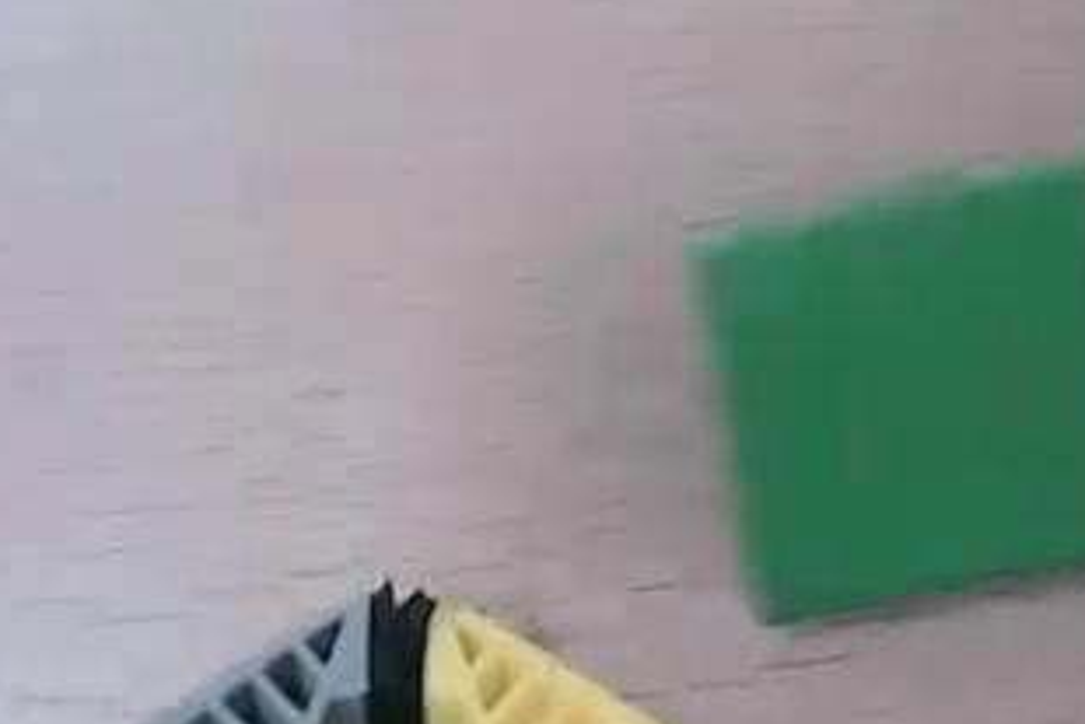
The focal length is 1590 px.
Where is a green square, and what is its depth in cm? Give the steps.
Pixel: (915, 341)
Endpoints: (893, 189), (958, 586)
Size in the image = √((958 - 893)² + (586 - 189)²) = 402 px
Actual size ≈ 3.3 cm
Distance = focal length × actual size / size in the image = 1590 × 3.3 / 402 = 13.1 cm
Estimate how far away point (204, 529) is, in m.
0.137
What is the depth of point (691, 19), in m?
0.133
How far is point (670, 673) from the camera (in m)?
0.138
